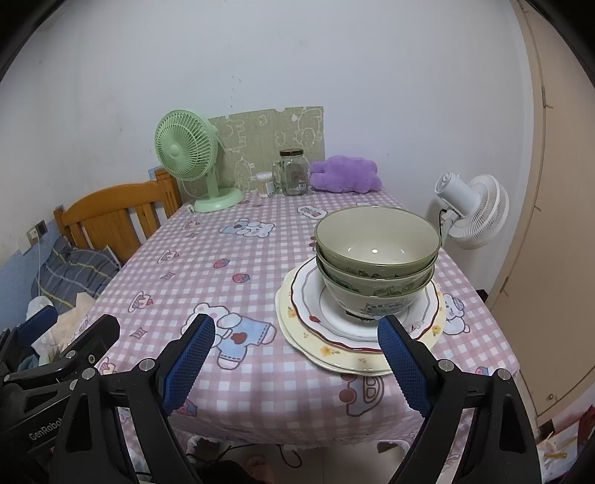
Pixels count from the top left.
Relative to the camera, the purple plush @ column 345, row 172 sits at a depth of 26.0 inches.
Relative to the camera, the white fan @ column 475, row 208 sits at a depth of 22.7 inches.
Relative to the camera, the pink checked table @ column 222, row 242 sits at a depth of 19.0 inches.
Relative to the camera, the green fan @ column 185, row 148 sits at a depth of 19.8 inches.
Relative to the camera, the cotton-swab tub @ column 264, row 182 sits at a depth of 26.6 inches.
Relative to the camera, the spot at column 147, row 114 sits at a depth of 24.1 inches.
